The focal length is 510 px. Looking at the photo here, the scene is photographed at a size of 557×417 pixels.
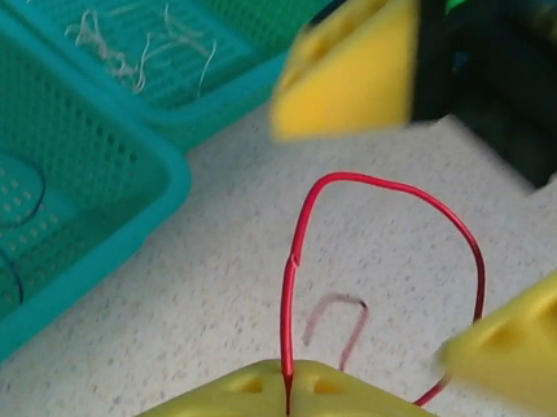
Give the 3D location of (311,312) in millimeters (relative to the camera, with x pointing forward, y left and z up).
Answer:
(403, -26, -83)

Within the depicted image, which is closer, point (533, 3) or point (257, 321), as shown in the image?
point (533, 3)

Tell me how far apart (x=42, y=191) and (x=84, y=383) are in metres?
0.156

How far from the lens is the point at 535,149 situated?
0.169 metres

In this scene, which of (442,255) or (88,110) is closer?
(88,110)

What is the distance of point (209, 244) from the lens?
414 millimetres

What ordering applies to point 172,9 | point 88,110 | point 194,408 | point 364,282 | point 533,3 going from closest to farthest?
point 194,408 < point 533,3 < point 88,110 < point 364,282 < point 172,9

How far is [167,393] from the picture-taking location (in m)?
0.340

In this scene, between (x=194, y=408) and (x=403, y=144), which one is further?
(x=403, y=144)

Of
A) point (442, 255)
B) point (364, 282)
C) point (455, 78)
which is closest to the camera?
point (455, 78)

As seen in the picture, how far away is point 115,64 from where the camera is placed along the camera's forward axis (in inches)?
19.59

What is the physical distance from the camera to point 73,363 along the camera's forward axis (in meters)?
0.335

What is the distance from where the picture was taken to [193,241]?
0.411m

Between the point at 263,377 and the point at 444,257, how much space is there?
1.377 ft

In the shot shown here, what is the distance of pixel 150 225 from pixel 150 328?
0.106 meters

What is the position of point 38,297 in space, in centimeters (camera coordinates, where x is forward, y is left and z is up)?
(24.9, 11.9, -4.4)

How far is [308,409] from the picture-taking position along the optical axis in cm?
7.1

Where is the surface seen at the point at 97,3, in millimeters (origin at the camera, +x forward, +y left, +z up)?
(543, 196, 223)

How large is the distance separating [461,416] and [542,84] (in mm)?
306

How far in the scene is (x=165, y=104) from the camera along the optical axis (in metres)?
0.484

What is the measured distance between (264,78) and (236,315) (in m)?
0.183

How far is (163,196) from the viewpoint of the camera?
0.303 m

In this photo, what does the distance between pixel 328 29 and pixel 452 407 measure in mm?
324
